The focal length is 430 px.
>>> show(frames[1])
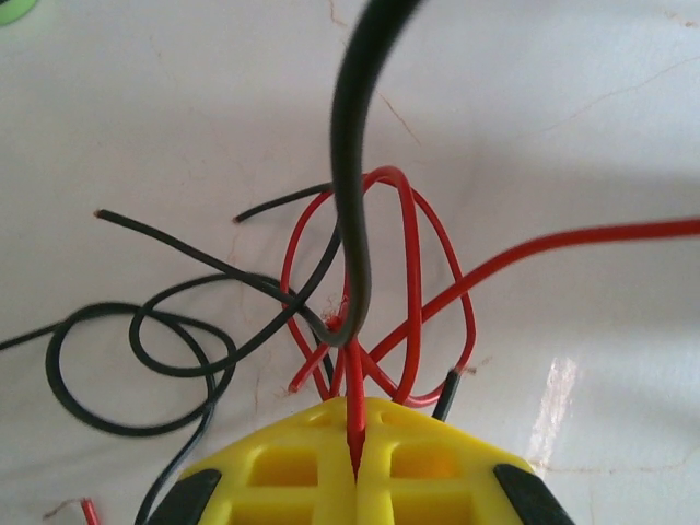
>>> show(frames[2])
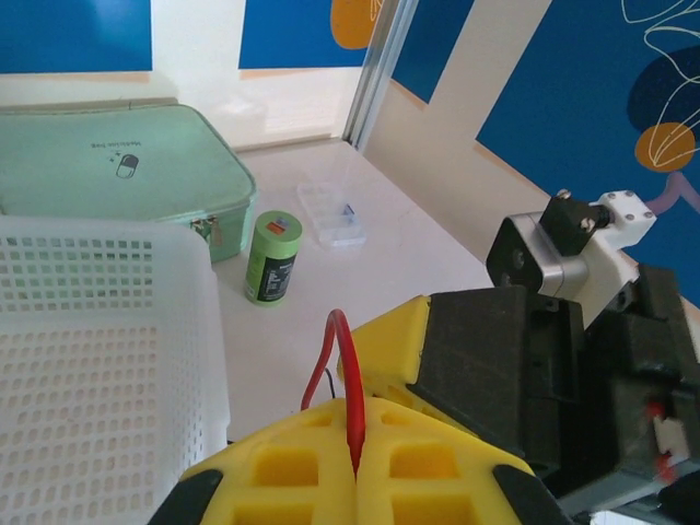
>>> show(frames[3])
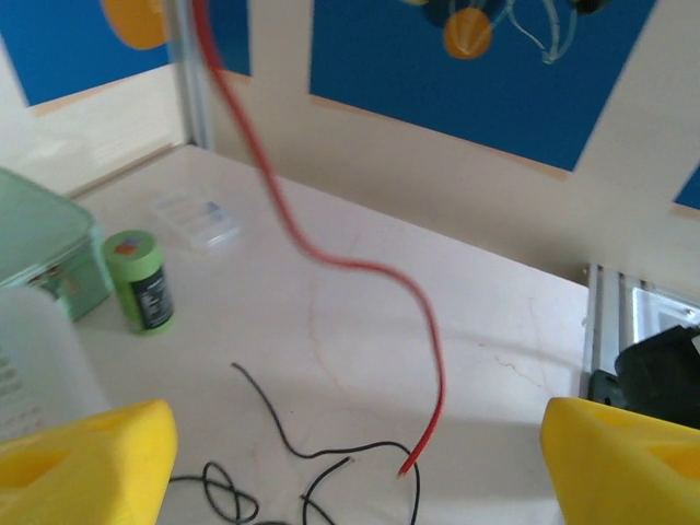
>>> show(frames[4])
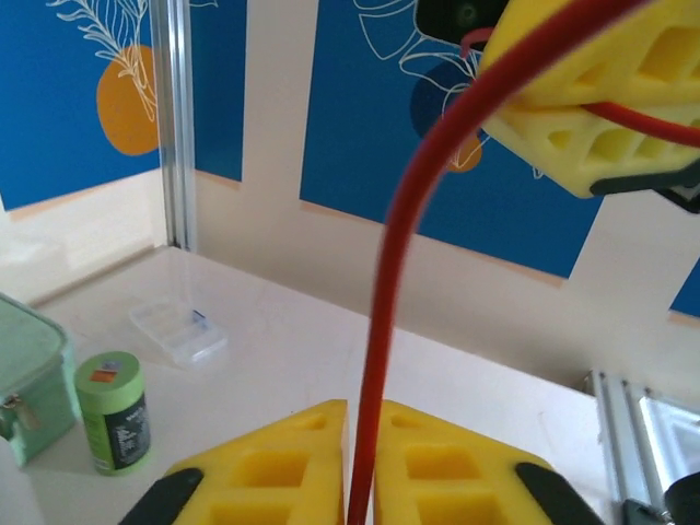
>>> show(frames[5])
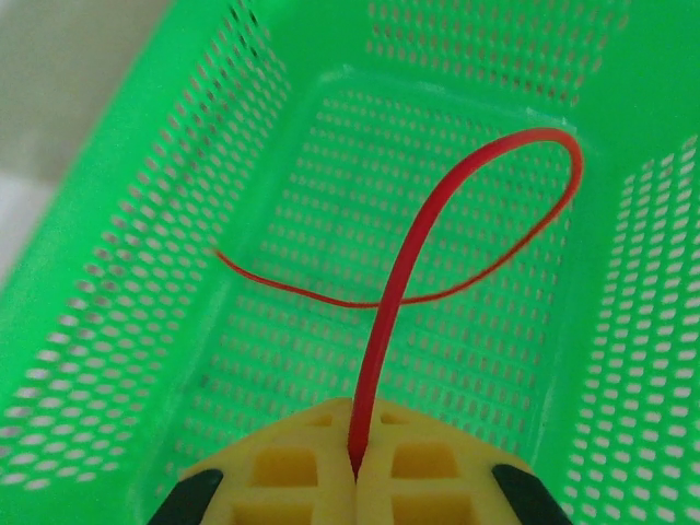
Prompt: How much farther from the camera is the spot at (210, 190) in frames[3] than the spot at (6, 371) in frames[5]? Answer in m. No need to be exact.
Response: 0.53 m.

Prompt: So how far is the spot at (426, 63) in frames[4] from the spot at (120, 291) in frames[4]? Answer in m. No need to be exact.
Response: Around 0.53 m.

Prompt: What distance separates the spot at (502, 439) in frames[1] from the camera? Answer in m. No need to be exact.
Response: Around 0.16 m.

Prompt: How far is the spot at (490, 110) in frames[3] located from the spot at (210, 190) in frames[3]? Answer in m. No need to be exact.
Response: Around 0.43 m.

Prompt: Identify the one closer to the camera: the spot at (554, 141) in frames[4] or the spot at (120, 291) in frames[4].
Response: The spot at (554, 141) in frames[4].

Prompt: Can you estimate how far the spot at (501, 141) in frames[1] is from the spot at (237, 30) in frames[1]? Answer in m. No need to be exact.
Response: Around 0.14 m.

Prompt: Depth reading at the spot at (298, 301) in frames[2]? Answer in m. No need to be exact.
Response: Around 0.52 m.

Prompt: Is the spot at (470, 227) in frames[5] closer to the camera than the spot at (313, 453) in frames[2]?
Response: Nope.

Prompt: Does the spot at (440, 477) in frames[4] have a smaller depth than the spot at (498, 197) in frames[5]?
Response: Yep.

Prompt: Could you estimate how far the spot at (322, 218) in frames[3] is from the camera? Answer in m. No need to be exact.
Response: Around 0.65 m.

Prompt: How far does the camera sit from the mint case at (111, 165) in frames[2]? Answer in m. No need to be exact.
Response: Around 0.47 m.

